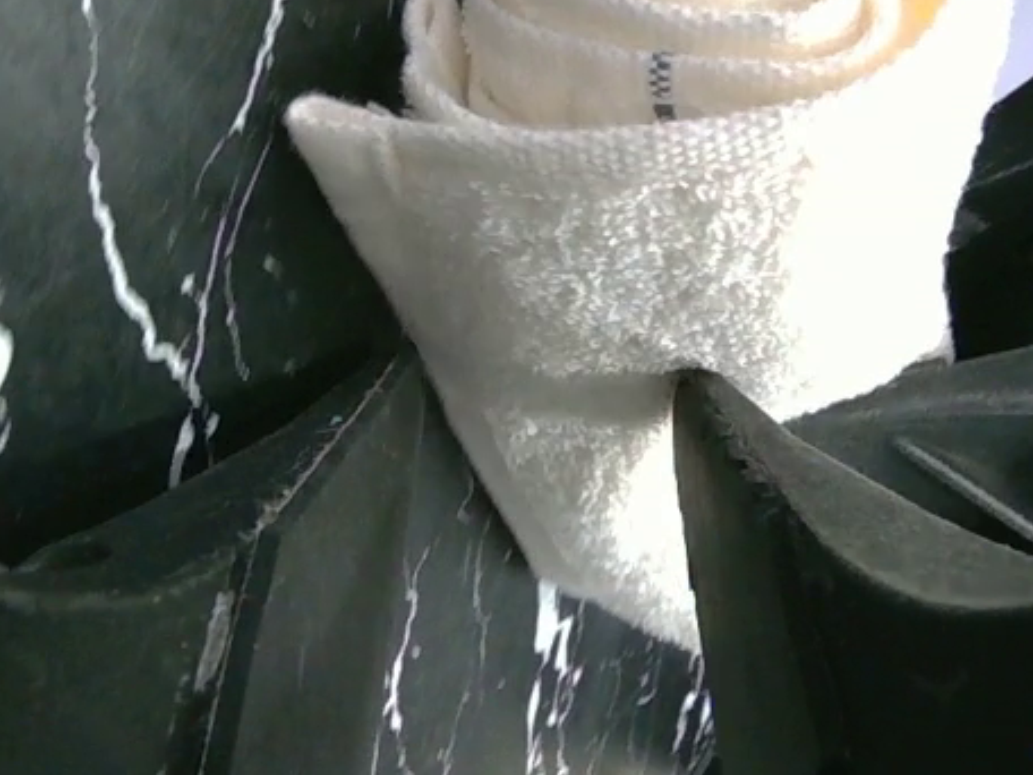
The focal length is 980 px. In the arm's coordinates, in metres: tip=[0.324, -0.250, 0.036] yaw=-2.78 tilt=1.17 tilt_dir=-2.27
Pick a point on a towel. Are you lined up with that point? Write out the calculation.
Towel: at (646, 198)
Where the gripper would land if lowered vertically: (540, 386)
Error right in the picture ≈ -0.015 m, ignoring height (the point only appears right of the landing spot because of the viewpoint)
Error up in the picture ≈ 0.038 m
Picture right, in the arm's axes = (cos(yaw), sin(yaw)) = (cos(-2.78), sin(-2.78)) = (-0.935, -0.354)
Picture up, in the arm's axes = (-sin(yaw), cos(yaw)) = (0.354, -0.935)
Move = error right * picture right + error up * picture up = -0.015 * (-0.935, -0.354) + 0.038 * (0.354, -0.935) = (0.027, -0.030) m
New position = tip + move = (0.324, -0.250) + (0.027, -0.030) = (0.351, -0.280) m
Distance to move = sqrt(0.027^2 + (-0.030)^2) = 0.040 m
Lined up (within 0.02 m)? 0.040 >= 0.02, so no
